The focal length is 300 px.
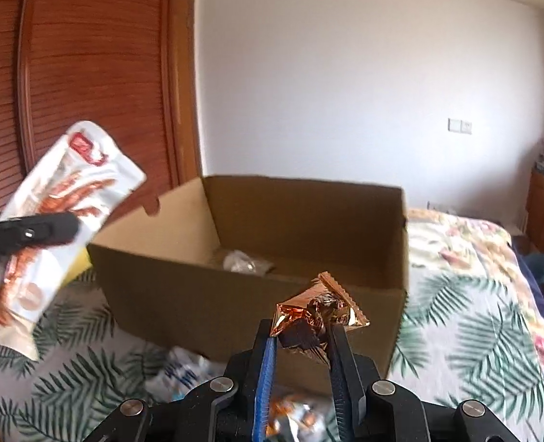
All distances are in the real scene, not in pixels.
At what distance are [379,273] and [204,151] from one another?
2216 mm

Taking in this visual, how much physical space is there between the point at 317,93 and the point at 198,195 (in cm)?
170.8

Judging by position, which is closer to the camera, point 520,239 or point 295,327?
point 295,327

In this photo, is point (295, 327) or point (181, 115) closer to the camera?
point (295, 327)

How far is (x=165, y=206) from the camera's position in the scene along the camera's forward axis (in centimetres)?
38.2

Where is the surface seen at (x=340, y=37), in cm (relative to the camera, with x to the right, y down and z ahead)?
(41.3, -123.2, 167.4)

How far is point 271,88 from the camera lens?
1.984m

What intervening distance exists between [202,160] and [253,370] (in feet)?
8.089

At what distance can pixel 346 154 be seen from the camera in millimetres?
1970

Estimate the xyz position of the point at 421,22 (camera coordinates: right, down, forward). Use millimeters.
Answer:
(905, -1316, 1426)

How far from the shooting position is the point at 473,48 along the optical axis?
134.7 cm

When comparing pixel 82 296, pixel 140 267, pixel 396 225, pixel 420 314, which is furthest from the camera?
pixel 82 296

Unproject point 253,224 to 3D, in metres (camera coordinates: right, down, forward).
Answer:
(-0.028, 0.006, 0.451)

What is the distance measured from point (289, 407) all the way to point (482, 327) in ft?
0.786

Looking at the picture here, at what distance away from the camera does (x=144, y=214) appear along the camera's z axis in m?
0.349

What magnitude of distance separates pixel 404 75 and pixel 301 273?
1.770m

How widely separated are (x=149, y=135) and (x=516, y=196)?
224.2 centimetres

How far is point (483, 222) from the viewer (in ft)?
3.568

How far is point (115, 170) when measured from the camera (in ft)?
0.644

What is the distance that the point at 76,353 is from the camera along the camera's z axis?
0.271 metres

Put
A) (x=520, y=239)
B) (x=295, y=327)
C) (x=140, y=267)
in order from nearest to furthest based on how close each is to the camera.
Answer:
(x=295, y=327) → (x=140, y=267) → (x=520, y=239)

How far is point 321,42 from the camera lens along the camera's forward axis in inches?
68.11
